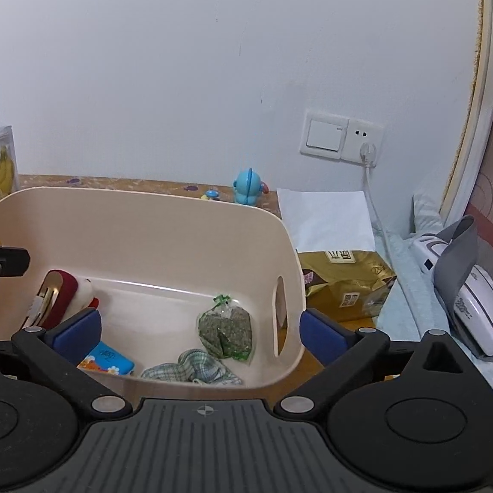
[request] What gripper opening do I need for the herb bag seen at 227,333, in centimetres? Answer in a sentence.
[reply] The span of the herb bag seen at 227,333 from edge to edge is 5.2 centimetres.
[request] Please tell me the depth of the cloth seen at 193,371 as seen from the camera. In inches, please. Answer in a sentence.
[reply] The camera sees the cloth seen at 193,371 at a depth of 9.8 inches.
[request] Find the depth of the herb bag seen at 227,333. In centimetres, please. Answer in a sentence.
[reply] Looking through the camera, the herb bag seen at 227,333 is about 28.5 centimetres away.
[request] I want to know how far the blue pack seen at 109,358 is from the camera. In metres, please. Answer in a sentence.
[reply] The blue pack seen at 109,358 has a depth from the camera of 0.265 metres.
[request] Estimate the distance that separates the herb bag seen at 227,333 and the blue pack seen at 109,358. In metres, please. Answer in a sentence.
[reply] The straight-line distance between the herb bag seen at 227,333 and the blue pack seen at 109,358 is 0.110 metres.
